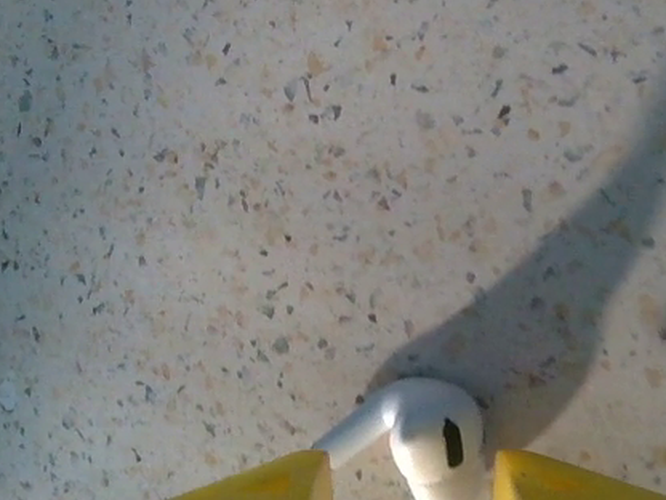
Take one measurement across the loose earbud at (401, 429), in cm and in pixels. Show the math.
True span: about 2.5 cm
Opposite edges: (356, 407), (484, 470)
Span in pixels = sqrt((484 - 356)^2 + (470 - 407)^2) = 143 px
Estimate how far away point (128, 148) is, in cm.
13.3
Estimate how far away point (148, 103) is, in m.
0.130
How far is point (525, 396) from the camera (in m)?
0.103
